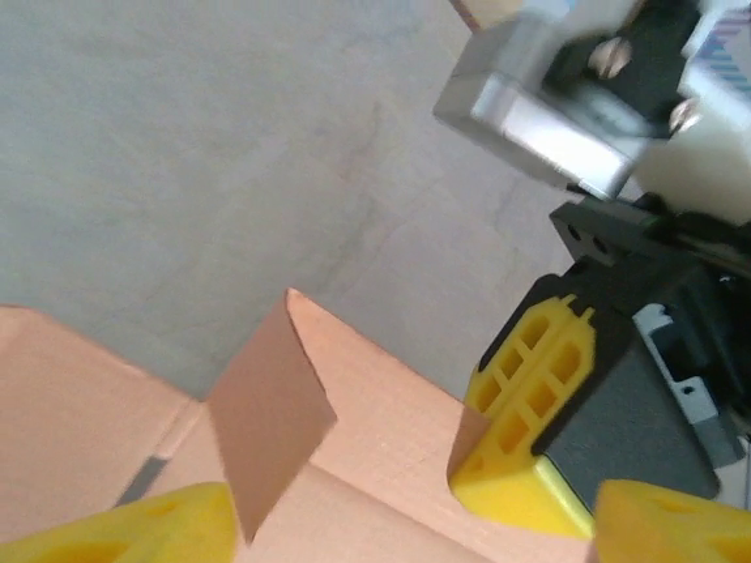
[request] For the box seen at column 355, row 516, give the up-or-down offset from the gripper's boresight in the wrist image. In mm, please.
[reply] 41 millimeters down.
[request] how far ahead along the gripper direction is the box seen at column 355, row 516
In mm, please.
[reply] 35 millimeters.
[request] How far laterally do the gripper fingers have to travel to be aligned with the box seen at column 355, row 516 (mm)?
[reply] 16 millimeters to the left.
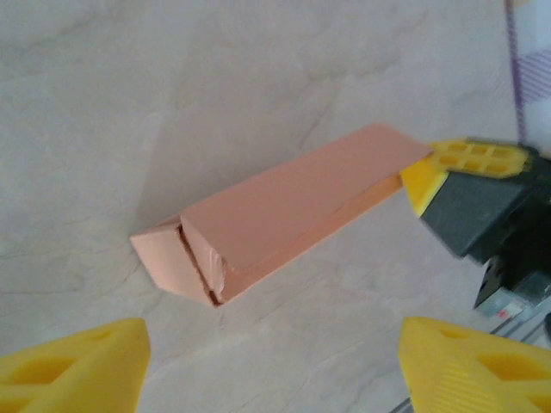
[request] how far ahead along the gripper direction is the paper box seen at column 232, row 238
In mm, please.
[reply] 49 millimeters.
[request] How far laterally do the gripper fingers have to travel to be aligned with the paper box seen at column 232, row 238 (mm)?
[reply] 16 millimeters to the left.
